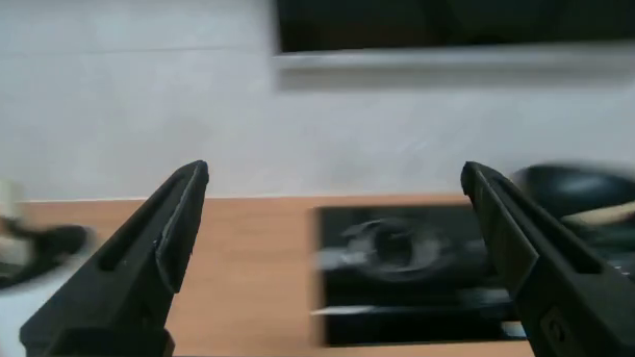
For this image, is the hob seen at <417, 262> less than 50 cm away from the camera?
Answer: no
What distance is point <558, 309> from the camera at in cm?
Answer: 8 cm
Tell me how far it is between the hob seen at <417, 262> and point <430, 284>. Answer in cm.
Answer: 6 cm
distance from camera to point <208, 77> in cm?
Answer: 82 cm
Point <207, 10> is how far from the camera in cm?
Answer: 76 cm
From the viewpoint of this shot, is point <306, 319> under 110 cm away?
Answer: yes
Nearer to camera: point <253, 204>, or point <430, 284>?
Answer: point <430, 284>
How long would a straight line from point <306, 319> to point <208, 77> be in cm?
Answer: 60 cm
